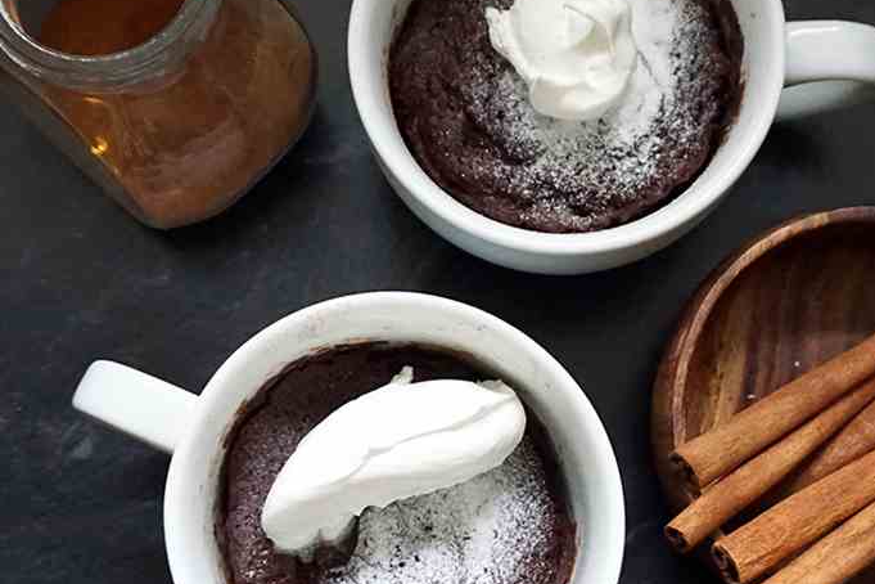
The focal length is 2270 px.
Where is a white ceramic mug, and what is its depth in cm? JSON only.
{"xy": [201, 493], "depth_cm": 51.8}
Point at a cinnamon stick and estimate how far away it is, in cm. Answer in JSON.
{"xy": [811, 392], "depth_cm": 56.7}
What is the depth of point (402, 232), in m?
0.594
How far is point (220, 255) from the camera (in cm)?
59.2
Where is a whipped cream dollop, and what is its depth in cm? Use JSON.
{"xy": [388, 454], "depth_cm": 51.0}
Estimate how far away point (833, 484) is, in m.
0.560
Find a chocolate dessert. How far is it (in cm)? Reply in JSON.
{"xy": [397, 555], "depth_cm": 53.4}
